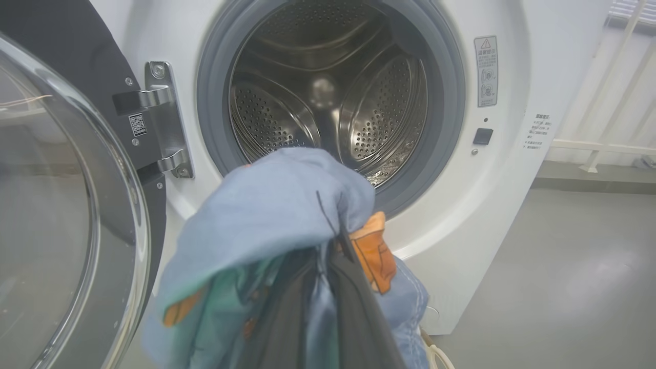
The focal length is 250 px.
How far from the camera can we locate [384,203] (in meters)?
0.395

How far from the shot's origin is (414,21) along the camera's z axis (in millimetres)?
266

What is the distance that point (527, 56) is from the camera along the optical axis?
0.279m

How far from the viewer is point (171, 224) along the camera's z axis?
360 mm

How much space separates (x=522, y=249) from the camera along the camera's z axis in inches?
35.00

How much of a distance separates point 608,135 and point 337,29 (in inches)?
71.14

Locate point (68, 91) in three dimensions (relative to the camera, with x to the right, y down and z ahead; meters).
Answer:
(-0.196, -0.079, 0.174)

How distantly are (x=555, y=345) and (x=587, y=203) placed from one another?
1.083 m

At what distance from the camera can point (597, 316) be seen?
25.61 inches

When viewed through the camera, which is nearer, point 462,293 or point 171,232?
point 171,232

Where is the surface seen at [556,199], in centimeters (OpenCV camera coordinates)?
(118.3, 0.9, 125.9)

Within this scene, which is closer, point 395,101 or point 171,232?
point 171,232

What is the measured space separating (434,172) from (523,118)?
127mm

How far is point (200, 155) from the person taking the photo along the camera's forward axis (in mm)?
330

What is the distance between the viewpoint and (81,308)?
0.671ft

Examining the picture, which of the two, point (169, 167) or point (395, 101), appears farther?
point (395, 101)

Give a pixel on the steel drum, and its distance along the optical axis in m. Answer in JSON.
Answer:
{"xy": [328, 92], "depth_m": 0.645}

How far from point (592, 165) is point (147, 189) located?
2.201 m

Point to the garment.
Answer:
[277,215]
